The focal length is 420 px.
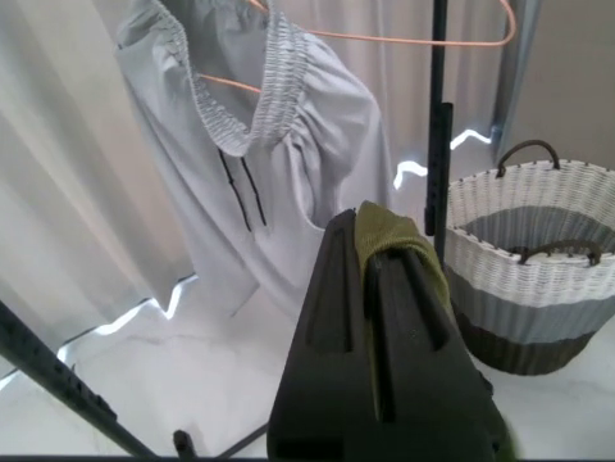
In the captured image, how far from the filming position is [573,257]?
79.3 centimetres

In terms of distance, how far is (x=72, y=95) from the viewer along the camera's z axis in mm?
1024

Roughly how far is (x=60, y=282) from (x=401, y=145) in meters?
1.326

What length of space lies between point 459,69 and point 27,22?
1446 mm

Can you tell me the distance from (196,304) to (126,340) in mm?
247

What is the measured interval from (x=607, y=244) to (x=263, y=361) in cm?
97.6

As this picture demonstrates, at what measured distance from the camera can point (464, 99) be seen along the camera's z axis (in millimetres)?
1793

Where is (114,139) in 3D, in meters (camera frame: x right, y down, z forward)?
(-0.516, -0.245, 1.136)

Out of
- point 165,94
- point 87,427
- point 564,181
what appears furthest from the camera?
point 87,427

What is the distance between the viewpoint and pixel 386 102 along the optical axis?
1.556m

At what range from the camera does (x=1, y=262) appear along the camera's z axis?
115.1cm

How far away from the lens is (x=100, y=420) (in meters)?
0.652

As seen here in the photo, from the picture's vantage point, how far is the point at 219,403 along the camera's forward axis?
1.175 metres

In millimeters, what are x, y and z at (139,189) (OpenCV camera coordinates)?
(-498, -123, 1254)

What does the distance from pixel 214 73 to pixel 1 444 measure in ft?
4.275

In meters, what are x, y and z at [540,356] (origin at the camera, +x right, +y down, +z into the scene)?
(0.570, 0.307, 1.004)

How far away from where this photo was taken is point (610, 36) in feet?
4.052

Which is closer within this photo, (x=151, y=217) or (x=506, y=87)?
(x=151, y=217)

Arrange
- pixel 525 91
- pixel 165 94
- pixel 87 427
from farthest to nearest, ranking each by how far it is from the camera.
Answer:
1. pixel 525 91
2. pixel 87 427
3. pixel 165 94

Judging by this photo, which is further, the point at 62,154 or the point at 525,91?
the point at 525,91

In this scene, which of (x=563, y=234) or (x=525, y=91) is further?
(x=525, y=91)

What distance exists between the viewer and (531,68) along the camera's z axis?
4.929ft

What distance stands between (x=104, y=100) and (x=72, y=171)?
20.9 cm
